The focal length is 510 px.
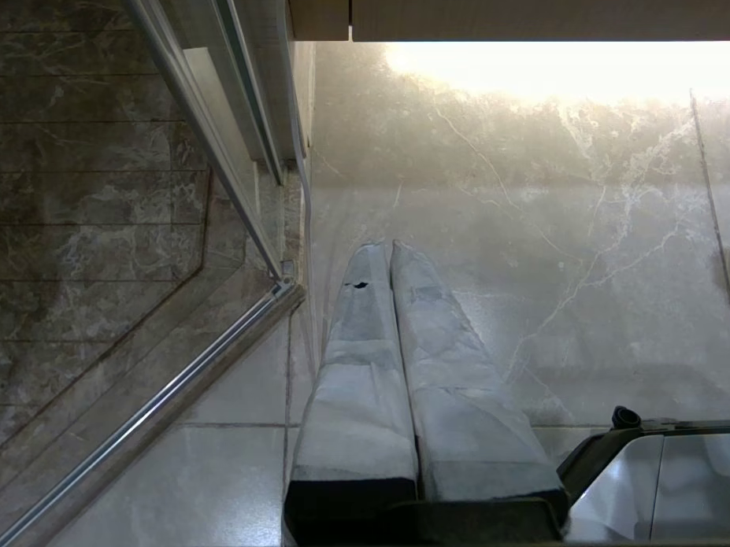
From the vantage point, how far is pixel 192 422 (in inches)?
24.61

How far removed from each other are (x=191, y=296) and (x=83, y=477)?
9.57 inches

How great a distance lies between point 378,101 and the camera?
76.8cm

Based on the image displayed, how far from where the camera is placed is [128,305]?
64.6 cm

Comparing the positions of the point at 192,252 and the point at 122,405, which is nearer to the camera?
the point at 122,405

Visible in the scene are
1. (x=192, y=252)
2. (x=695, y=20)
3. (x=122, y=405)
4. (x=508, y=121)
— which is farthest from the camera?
(x=508, y=121)

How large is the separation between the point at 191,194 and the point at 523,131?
48.2 cm

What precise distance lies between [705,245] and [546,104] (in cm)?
29.5

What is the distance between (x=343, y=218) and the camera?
71.6cm

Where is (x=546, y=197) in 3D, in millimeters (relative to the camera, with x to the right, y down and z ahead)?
(253, -106, 733)

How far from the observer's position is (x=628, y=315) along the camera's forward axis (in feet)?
2.263

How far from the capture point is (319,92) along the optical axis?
771 millimetres

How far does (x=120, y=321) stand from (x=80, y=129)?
0.969ft

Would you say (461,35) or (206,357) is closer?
(461,35)

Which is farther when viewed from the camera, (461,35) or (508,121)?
(508,121)

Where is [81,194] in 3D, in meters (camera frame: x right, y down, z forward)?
(-0.391, -0.108, 0.690)

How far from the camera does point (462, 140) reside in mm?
755

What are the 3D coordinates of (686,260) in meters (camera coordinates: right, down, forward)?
(0.435, -0.017, 0.714)

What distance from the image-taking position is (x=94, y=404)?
0.605 m

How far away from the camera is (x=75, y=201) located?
27.02 inches

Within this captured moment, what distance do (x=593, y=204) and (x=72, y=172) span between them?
729mm

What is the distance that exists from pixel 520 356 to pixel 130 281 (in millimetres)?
517

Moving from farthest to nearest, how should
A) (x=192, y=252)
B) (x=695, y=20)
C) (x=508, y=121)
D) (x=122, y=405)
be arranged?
(x=508, y=121), (x=192, y=252), (x=122, y=405), (x=695, y=20)
